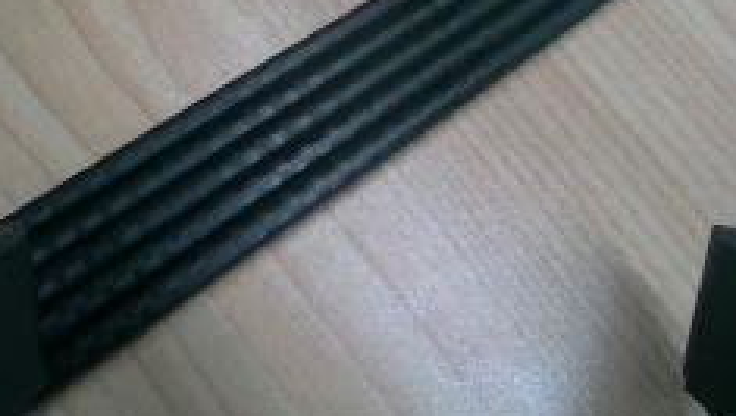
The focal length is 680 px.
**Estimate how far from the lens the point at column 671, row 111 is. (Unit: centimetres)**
Close to 11.9 cm.

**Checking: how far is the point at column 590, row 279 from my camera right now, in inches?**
Somewhere near 4.3 in.

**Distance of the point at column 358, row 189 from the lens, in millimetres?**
110 mm, roughly.

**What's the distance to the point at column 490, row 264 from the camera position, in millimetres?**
108 mm from the camera.

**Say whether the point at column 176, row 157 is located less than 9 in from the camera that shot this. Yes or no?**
yes

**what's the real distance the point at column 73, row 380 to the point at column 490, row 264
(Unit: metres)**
It comes to 0.065 m.

